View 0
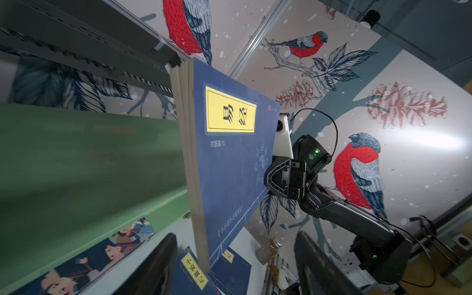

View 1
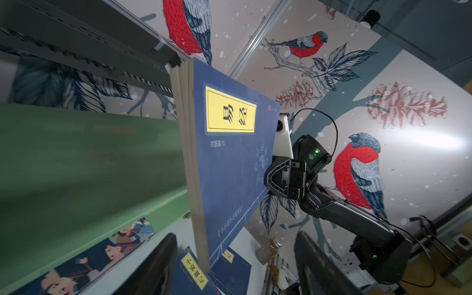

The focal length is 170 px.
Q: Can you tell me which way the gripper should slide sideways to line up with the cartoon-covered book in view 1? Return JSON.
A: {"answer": "left"}
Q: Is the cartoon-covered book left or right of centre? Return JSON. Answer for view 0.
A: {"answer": "left"}
